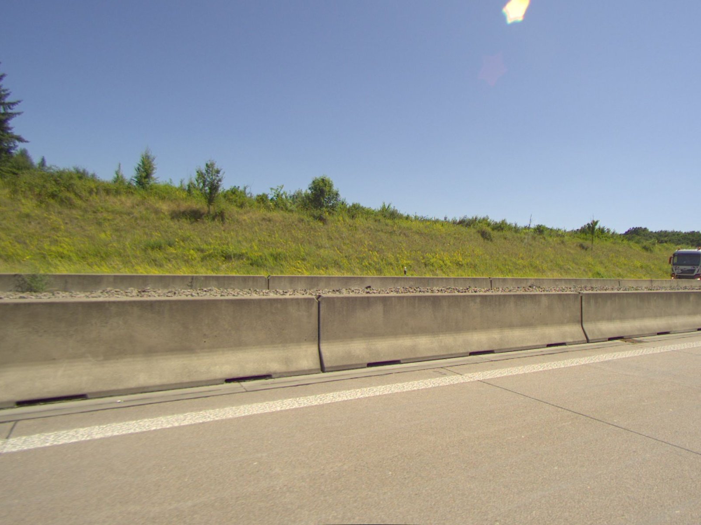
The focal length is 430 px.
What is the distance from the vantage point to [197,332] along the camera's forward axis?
538cm

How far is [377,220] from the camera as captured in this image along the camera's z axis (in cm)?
4045

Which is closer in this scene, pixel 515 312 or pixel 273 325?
pixel 273 325

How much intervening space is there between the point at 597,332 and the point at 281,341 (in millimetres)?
6989

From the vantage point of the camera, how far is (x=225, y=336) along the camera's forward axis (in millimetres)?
5533

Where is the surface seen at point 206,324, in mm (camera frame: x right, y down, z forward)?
(-1774, 739, 5421)

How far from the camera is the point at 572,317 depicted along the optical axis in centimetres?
879

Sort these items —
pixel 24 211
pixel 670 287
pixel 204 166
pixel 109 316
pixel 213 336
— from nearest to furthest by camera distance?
pixel 109 316 < pixel 213 336 < pixel 670 287 < pixel 24 211 < pixel 204 166

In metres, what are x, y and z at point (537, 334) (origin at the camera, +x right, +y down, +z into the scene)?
(3.62, 1.34, 8.14)

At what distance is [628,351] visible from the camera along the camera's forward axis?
24.8ft

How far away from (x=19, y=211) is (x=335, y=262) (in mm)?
19204

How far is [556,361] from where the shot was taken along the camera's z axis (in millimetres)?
6706

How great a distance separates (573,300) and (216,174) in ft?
91.0

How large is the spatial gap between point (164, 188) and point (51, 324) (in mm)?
31540

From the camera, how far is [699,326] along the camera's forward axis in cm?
1113

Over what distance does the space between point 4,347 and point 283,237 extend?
28429mm

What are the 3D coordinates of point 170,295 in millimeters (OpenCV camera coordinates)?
(-2565, 453, 6314)

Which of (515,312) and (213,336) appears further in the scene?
(515,312)

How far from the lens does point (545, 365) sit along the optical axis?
21.3ft

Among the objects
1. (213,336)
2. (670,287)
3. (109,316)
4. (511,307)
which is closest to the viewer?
(109,316)

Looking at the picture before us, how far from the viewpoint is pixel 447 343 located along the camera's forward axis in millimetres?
7120

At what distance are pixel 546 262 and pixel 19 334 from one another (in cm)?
4709

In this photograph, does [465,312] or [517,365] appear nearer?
[517,365]
